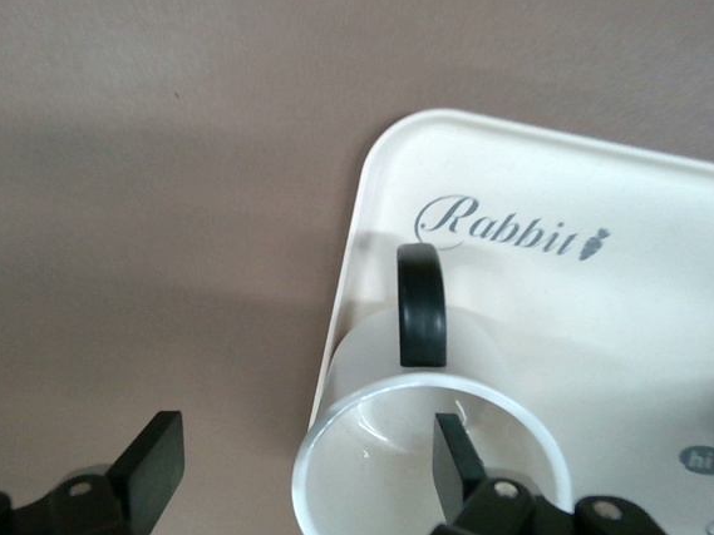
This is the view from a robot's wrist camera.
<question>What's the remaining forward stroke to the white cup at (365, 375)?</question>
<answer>Approximately 0.8 cm.</answer>
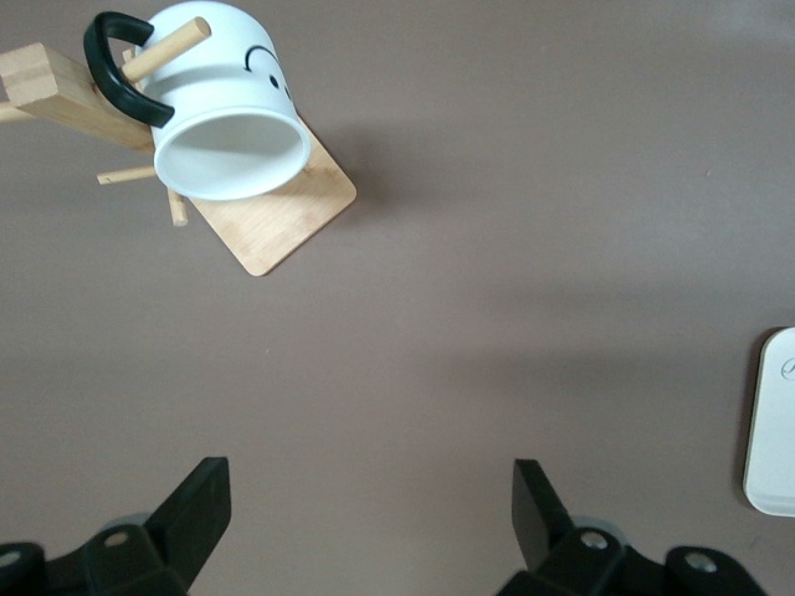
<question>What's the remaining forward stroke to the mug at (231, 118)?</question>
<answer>Approximately 14.1 cm.</answer>
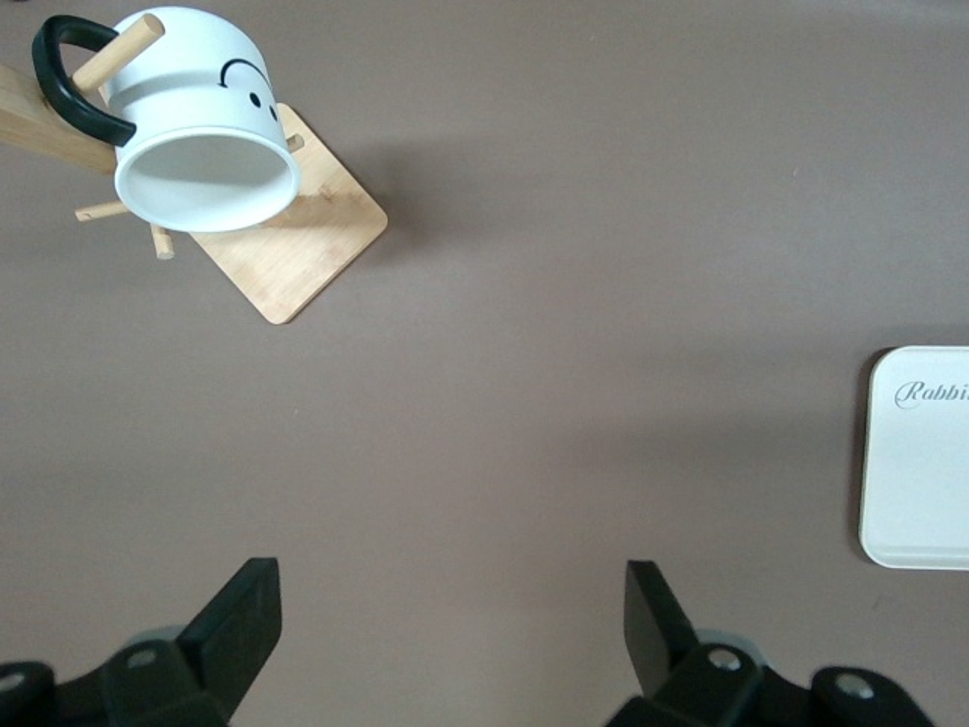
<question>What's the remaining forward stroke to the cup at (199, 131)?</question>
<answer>Approximately 14.3 cm.</answer>
